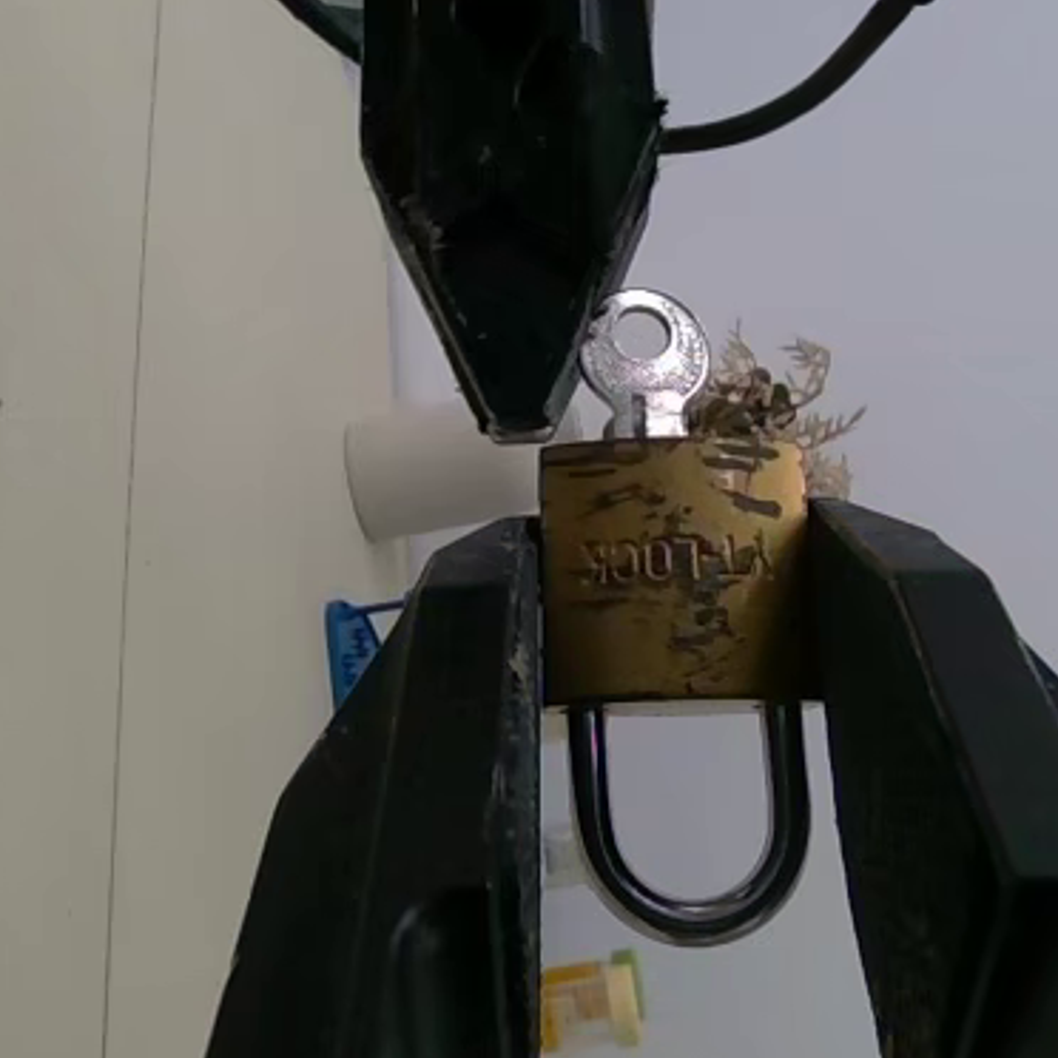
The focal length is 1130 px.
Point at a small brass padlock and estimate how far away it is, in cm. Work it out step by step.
Location: (672, 567)
Edge pixels: (669, 296), (681, 941)
Size in pixels = sqrt((681 - 669)**2 + (941 - 296)**2) = 645 px
Real size ~ 6.0 cm
Distance from the camera = focal length * real size / size in pixels = 1130 * 6.0 / 645 = 10.5 cm
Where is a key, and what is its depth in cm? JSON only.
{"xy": [649, 365], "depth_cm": 10.5}
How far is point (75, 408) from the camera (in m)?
0.32
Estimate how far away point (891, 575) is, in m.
0.08
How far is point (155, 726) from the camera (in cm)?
32.4
